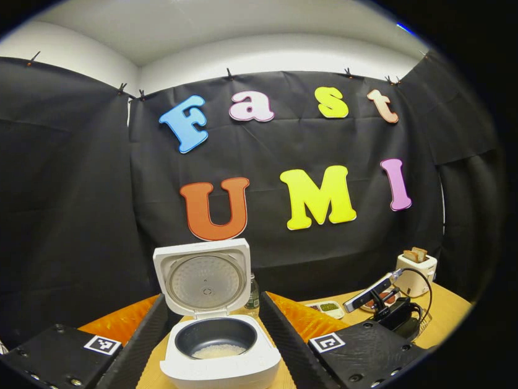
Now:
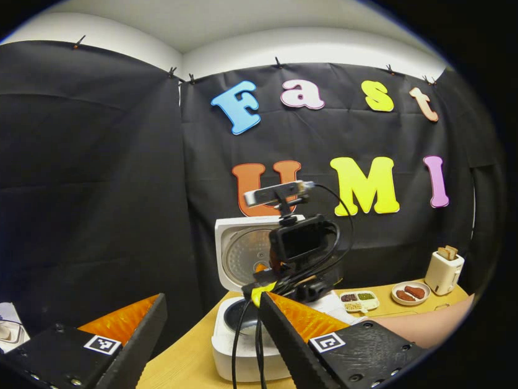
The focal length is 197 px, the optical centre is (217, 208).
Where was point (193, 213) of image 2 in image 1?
[143, 236]
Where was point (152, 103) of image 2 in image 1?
[100, 123]
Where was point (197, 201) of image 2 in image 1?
[146, 223]
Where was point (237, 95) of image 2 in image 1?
[186, 111]
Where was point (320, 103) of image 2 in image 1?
[270, 114]
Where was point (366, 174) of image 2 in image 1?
[319, 185]
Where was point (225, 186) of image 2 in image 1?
[174, 207]
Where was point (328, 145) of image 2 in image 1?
[277, 158]
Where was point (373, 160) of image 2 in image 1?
[326, 170]
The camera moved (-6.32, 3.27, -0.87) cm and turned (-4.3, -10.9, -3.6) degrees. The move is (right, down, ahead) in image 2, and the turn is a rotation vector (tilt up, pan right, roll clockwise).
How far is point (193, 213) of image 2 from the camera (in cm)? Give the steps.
In image 1: (143, 236)
Lens distortion: too large to triangulate
Depth: about 95.8 cm
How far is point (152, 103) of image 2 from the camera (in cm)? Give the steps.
In image 1: (100, 123)
Lens distortion: too large to triangulate
Depth: about 79.5 cm
